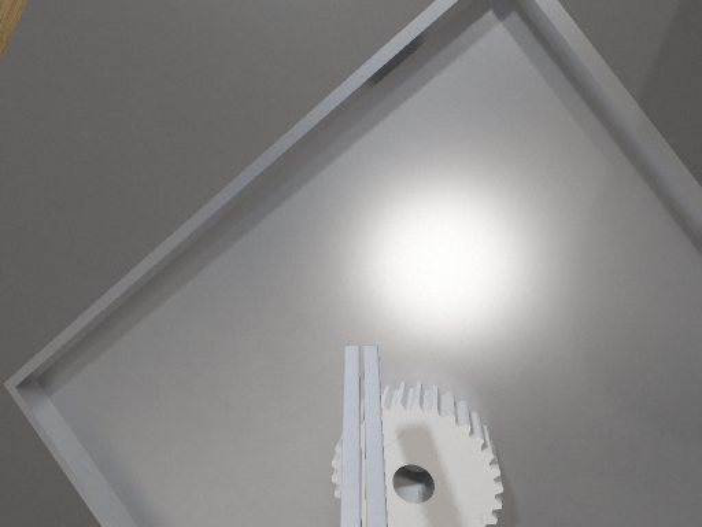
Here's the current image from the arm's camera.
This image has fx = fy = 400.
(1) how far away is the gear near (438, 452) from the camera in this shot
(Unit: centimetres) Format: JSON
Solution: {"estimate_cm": 13.4}
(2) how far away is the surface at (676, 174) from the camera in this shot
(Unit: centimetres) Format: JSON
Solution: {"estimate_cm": 11.7}
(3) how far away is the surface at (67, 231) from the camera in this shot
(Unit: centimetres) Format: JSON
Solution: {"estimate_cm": 18.0}
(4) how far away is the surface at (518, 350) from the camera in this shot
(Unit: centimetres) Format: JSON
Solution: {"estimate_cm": 14.2}
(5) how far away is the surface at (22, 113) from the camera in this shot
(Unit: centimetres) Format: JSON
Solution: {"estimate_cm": 17.8}
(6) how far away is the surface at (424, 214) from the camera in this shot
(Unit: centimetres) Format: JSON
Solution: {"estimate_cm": 14.3}
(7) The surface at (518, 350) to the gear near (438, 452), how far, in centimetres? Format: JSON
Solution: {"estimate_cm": 4.5}
